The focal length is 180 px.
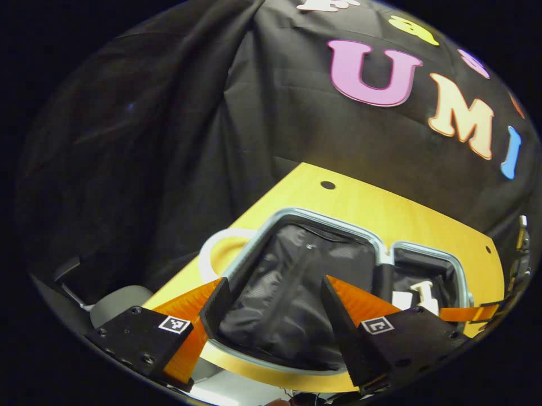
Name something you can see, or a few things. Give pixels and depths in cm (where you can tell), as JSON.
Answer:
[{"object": "yellow table", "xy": [369, 208], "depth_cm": 49.1}, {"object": "bottle", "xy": [425, 293]}, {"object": "light-blue-rimmed suitcase", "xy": [313, 217], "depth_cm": 32.3}]

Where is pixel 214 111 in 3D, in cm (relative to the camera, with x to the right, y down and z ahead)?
(-22.9, -41.4, 60.9)

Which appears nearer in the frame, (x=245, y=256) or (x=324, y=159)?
(x=245, y=256)

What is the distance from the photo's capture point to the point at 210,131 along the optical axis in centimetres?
65.4

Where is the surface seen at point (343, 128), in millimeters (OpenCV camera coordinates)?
(252, -298, 549)

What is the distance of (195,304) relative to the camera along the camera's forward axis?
0.298 feet

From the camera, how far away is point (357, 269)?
25.2cm

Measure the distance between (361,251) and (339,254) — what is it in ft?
0.150

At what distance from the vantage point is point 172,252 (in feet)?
2.389

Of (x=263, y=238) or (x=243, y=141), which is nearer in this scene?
(x=263, y=238)

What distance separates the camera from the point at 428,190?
506 millimetres

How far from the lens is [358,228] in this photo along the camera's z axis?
0.304 metres

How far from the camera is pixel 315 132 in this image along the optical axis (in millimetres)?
606

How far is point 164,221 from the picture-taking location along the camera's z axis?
0.646m

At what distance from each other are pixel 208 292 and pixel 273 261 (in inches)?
6.59

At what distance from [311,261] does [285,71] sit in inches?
26.94

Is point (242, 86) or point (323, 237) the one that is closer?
point (323, 237)

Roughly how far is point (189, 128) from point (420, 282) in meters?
0.844
